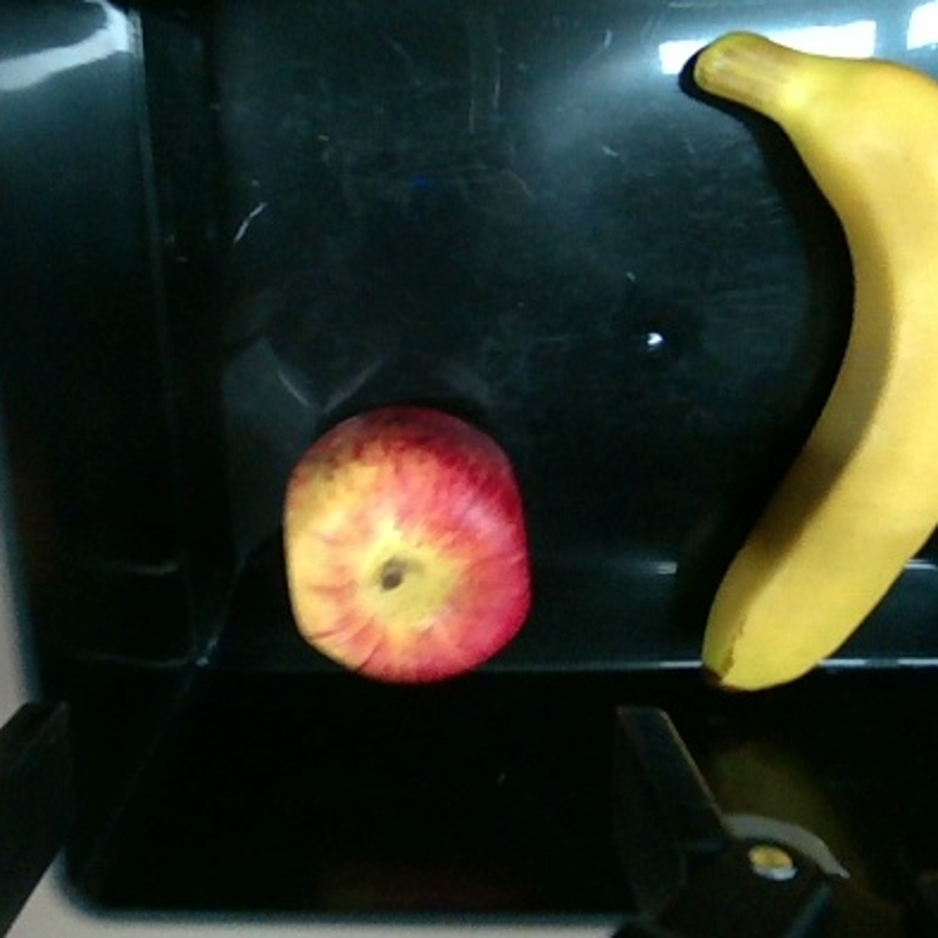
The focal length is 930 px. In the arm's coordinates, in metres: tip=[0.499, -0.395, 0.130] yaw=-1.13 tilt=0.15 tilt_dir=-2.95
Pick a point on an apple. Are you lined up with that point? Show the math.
Apple: pixel (405, 546)
Spot straight below the gripper: (369, 591)
Gap right in the picture ≈ 0.010 m
Gap up in the picture ≈ 0.012 m
Picture right, in the arm's axes = (cos(yaw), sin(yaw)) = (cos(-1.13), sin(-1.13)) = (0.427, -0.904)
Picture up, in the arm's axes = (-sin(yaw), cos(yaw)) = (0.904, 0.427)
Move = gap right · picture right + gap up · picture up = 0.010 · (0.427, -0.904) + 0.012 · (0.904, 0.427) = (0.015, -0.004) m
Target = tip + move = (0.499, -0.395) + (0.015, -0.004) = (0.514, -0.399) m
Length of the move = √(0.015² + (-0.004)²) = 0.016 m
Lined up (within 0.02 m)? 0.016 < 0.02, so yes
